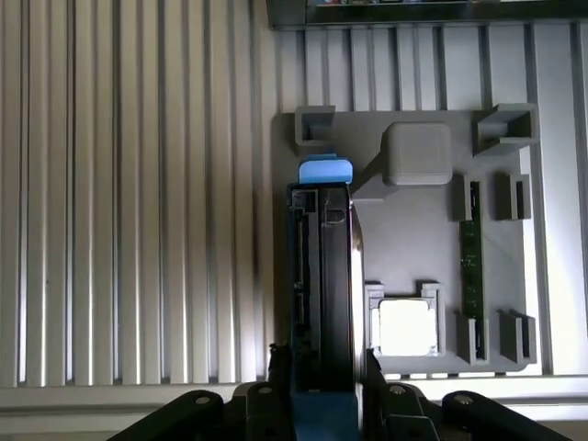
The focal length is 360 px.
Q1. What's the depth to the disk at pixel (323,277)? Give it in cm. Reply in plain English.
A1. About 11 cm from the camera.

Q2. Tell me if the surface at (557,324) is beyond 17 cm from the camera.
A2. yes

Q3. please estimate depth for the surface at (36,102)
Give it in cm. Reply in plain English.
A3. It's roughly 31 cm from the lens.

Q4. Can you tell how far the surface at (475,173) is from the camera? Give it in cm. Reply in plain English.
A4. Roughly 30 cm from the viewpoint.

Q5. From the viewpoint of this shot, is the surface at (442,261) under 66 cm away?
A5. yes

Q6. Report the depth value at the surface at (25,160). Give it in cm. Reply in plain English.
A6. It's 31 cm away.

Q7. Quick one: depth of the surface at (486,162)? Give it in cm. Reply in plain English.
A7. The surface at (486,162) sits about 30 cm away.

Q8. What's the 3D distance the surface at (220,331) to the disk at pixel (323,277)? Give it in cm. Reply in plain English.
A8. That's roughly 21 cm.

